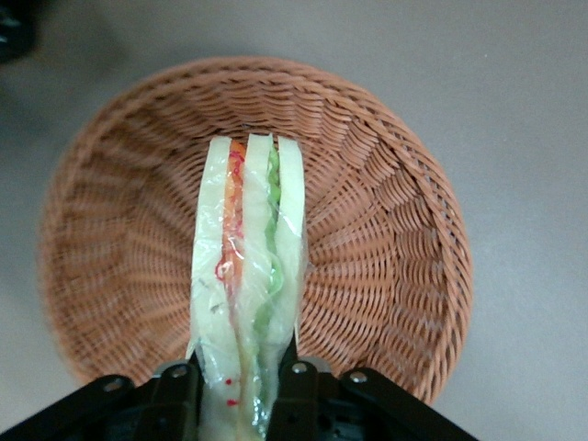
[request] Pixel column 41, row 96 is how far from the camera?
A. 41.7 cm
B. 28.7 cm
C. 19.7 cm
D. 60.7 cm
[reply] B
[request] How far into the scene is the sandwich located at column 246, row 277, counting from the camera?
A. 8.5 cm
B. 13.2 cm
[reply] B
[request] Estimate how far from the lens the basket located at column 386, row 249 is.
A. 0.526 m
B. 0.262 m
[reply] B
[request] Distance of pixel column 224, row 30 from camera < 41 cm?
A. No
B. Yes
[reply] B
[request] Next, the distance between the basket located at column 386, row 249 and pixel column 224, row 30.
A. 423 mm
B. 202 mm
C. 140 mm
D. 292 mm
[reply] B
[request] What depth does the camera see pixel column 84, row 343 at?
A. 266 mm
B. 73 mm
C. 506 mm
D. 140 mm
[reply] A
